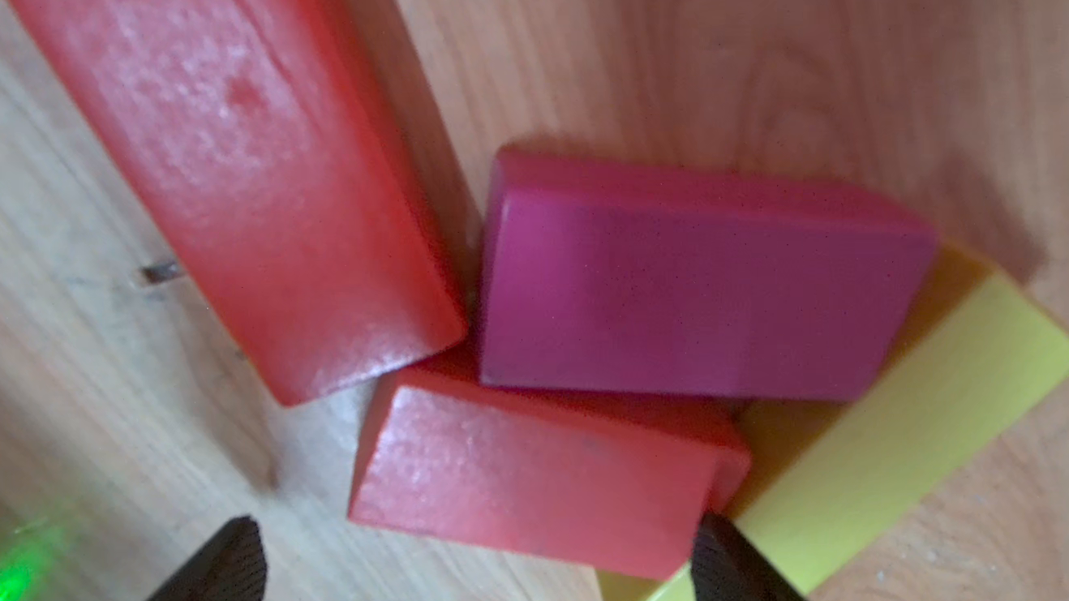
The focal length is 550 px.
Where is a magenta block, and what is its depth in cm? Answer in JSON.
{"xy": [663, 280], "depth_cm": 7.4}
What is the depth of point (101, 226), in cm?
7.8
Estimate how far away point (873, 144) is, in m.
0.08
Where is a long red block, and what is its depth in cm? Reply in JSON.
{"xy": [587, 479], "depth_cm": 8.7}
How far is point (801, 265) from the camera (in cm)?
7.5
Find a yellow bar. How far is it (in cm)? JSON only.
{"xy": [847, 462], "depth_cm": 9.2}
